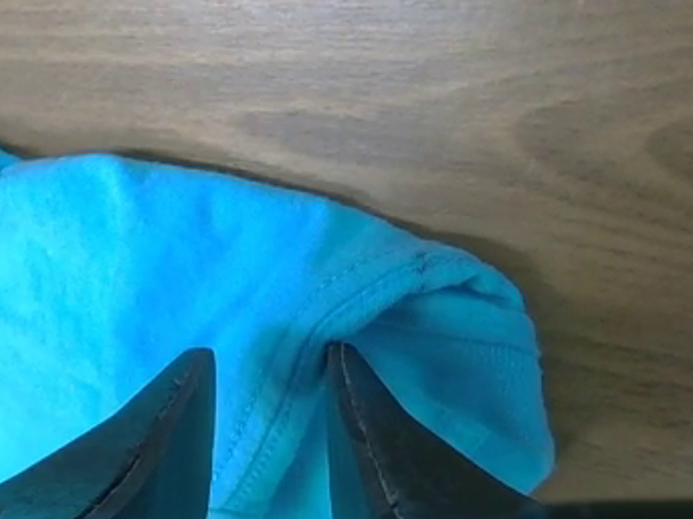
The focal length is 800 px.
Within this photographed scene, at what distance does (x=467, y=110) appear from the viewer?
14.7 cm

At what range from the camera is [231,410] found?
17.2 centimetres

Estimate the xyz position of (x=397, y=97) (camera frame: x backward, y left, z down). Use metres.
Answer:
(-0.152, -0.009, -0.030)

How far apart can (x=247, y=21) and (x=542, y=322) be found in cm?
8.3

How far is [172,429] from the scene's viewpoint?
0.330ft

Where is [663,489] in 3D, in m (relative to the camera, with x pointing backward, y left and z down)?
(-0.155, -0.060, 0.044)

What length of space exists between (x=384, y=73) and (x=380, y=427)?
7.5 cm

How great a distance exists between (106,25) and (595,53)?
10.3 cm

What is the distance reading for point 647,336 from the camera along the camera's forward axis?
147 mm

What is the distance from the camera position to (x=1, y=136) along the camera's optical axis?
0.640 feet

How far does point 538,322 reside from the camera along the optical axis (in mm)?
154

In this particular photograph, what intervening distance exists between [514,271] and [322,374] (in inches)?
1.73

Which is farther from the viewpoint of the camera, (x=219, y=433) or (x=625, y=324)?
(x=219, y=433)

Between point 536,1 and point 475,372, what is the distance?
0.069m

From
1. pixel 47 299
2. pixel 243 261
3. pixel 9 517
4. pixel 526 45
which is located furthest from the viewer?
pixel 47 299

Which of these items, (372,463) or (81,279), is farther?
(81,279)

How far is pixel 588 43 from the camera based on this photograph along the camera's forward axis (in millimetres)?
136

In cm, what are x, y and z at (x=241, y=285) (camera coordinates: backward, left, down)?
(-17.0, 2.3, 0.6)

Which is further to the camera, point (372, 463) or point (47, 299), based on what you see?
point (47, 299)

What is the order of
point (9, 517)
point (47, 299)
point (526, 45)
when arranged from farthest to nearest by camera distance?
point (47, 299) > point (526, 45) > point (9, 517)

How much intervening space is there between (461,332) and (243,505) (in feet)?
0.214

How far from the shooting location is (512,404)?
0.514ft

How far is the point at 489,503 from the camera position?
0.251 feet
